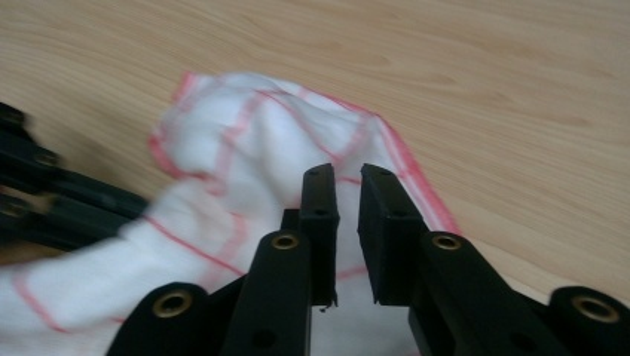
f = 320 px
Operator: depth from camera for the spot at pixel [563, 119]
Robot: around 204 mm
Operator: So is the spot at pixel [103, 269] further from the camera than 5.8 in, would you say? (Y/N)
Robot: N
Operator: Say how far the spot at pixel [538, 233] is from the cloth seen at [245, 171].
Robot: around 146 mm
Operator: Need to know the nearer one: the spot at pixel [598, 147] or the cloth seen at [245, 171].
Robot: the cloth seen at [245, 171]
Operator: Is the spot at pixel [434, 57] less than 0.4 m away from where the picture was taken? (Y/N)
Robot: Y
